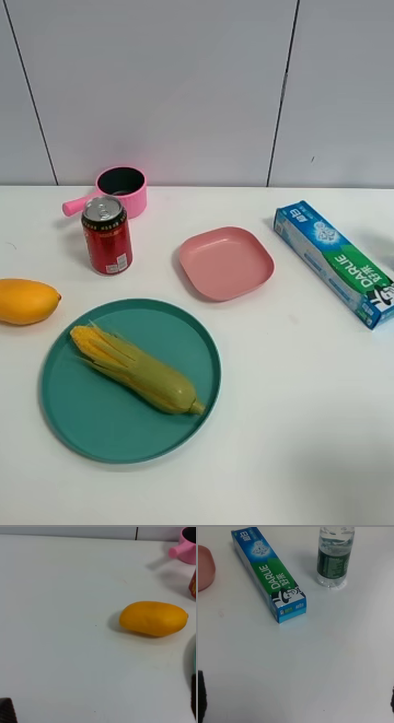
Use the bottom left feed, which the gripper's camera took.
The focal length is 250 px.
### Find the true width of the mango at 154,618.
67 mm

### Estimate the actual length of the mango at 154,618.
120 mm

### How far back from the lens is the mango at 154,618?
438 mm

